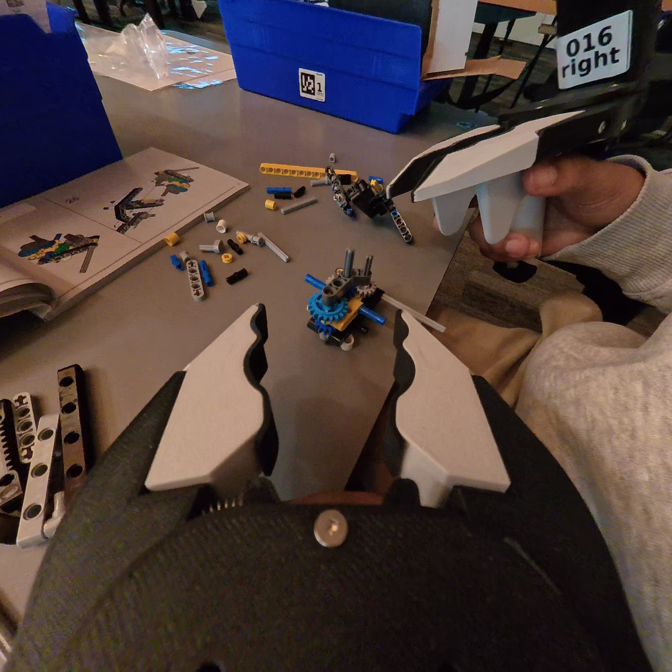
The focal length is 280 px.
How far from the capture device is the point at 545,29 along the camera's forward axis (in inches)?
44.28

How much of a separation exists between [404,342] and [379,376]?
0.223 ft

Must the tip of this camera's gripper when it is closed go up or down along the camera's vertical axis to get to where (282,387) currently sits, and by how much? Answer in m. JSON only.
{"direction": "down", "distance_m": 0.044}

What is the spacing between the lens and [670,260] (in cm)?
20.3

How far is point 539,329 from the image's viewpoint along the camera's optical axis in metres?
1.139

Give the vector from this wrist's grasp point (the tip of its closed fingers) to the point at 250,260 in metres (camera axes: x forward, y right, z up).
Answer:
(0.065, -0.066, 0.044)

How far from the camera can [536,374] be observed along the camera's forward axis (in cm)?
16.5

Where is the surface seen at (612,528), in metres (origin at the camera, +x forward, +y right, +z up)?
(0.099, 0.097, -0.068)

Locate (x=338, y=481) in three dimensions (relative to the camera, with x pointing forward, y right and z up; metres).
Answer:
(0.135, 0.001, -0.070)

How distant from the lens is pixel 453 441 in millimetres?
70

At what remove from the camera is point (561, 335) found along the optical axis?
0.181 metres

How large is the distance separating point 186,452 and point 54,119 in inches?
12.36

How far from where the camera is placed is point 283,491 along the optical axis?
131 millimetres

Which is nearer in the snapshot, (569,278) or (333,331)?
(333,331)

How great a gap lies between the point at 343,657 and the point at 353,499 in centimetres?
9.7

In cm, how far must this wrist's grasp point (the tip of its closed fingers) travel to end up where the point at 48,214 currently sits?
25.0

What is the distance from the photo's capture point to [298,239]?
23.8 centimetres

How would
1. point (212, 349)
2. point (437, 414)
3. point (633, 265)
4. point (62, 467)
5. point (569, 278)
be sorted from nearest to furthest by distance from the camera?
1. point (437, 414)
2. point (212, 349)
3. point (62, 467)
4. point (633, 265)
5. point (569, 278)

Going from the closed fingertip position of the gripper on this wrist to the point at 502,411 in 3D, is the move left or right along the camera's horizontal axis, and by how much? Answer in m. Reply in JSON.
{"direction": "right", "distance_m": 0.046}

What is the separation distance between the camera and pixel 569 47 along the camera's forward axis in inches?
7.09

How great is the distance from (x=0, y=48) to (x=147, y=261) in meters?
0.155

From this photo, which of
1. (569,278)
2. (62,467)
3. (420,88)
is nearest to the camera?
(62,467)

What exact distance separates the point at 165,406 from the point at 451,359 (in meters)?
0.090

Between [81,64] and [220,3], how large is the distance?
0.261 m

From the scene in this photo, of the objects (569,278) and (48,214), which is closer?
(48,214)

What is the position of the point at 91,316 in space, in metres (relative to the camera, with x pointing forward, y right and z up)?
(0.176, -0.153, 0.012)

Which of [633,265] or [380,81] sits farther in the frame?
[380,81]
